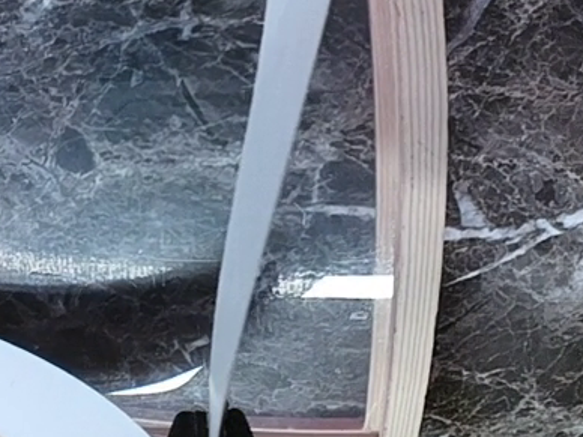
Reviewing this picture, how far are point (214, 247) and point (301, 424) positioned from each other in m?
0.086

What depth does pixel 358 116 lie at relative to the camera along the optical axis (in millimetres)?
165

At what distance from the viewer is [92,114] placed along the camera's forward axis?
16.9 centimetres

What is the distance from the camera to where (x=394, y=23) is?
14.1cm

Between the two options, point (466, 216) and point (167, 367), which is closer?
point (466, 216)

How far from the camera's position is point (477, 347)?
193 millimetres

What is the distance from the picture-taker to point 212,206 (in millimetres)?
178

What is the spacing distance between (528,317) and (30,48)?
0.214 meters

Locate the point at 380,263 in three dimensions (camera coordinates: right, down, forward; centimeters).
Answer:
(3.2, 1.6, 18.1)

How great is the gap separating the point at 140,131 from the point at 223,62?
0.124 ft

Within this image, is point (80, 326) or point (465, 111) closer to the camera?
point (465, 111)

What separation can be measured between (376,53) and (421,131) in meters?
0.030

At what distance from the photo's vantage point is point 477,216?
0.575 ft

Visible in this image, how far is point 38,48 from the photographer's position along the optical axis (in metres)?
0.161

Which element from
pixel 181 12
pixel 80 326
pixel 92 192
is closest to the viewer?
pixel 181 12

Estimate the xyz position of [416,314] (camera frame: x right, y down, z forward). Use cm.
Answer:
(4.2, 3.2, 16.8)

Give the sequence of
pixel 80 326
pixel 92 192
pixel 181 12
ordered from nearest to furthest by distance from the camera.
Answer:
pixel 181 12 < pixel 92 192 < pixel 80 326

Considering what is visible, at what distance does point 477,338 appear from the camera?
0.192 metres

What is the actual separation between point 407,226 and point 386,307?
0.040m

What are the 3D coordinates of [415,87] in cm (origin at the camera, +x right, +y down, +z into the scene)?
(3.6, -3.7, 14.3)

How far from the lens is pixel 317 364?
0.198 meters

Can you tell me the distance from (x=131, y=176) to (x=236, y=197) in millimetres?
38

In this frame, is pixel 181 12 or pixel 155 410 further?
pixel 155 410
